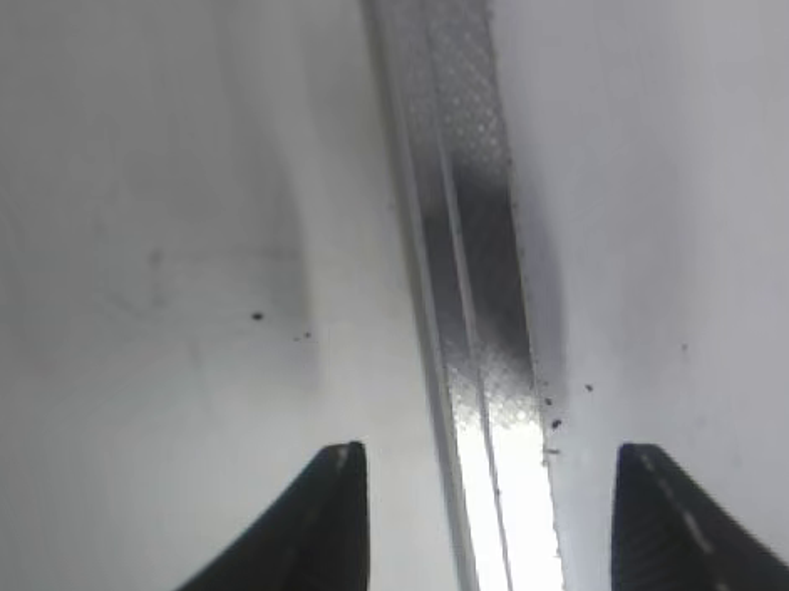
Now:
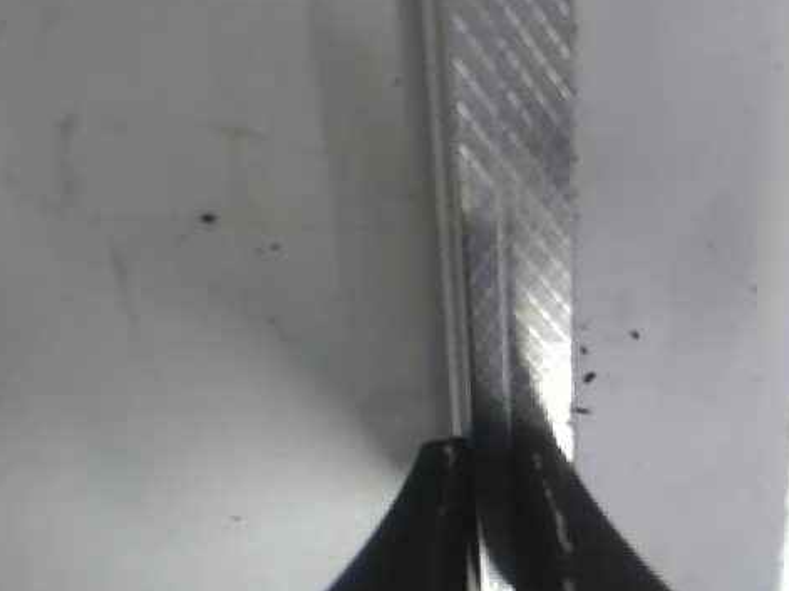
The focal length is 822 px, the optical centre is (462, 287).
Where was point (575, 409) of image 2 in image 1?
[547, 450]
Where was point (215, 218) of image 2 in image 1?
[262, 316]
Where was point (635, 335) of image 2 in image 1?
[589, 388]
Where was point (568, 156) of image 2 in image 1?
[515, 252]
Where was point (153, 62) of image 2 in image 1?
[214, 210]
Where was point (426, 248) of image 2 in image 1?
[417, 328]
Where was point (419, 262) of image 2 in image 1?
[413, 338]
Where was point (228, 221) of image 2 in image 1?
[272, 318]
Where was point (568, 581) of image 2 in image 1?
on the gripper
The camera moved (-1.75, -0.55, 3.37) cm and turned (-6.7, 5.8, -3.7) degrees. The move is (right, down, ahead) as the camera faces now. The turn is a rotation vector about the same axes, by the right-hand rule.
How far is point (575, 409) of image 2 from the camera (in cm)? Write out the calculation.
Match in image 1: (547, 450)
Lens distortion: small
Without the rotation = (547, 450) rotated by (6.7, -5.8, 3.7) degrees = (455, 354)
Parallax in x = 455 - 575 = -120 px
Pixels from centre = 455 - 462 = -7 px
Depth = (focal length × move right - pixels from centre × move ahead) / parallax = (822 × (-1.75) - (-7) × 3.37) / (-120) = (-1438.5 - (-23.59)) / (-120) = -1414.91 / (-120) = 11.8 cm
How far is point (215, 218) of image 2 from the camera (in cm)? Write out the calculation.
Match in image 1: (262, 316)
Lens distortion: small
Without the rotation = (262, 316) rotated by (6.7, -5.8, 3.7) degrees = (172, 203)
Parallax in x = 172 - 215 = -43 px
Pixels from centre = 172 - 462 = -290 px
Depth = (focal length × move right - pixels from centre × move ahead) / parallax = (822 × (-1.75) - (-290) × 3.37) / (-43) = (-1438.5 - (-977.3)) / (-43) = -461.2 / (-43) = 10.7 cm
